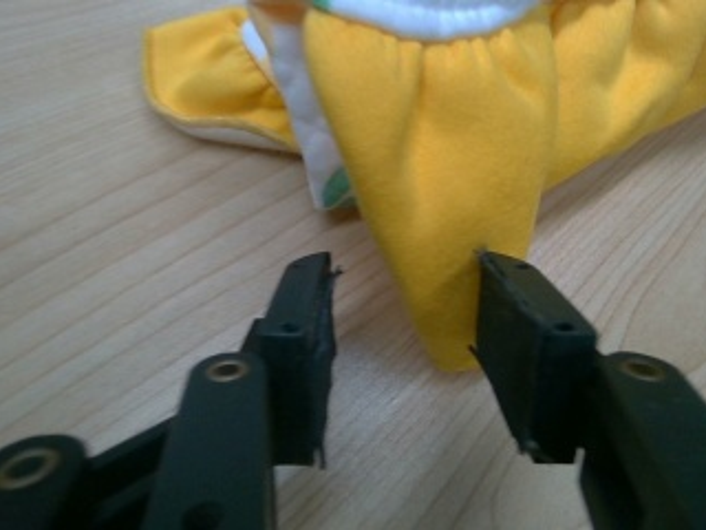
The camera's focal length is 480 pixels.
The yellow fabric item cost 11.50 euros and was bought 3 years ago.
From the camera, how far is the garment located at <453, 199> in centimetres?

Looks like 9.5 cm.

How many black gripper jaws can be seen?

Two

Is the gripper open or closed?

Open

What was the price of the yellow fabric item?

11.50 euros

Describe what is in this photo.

A yellow fabric item with white and green parts lies on a light wood-grain surface. In the foreground, the two black jaws of a gripper reach towards a pointed yellow part of the fabric.

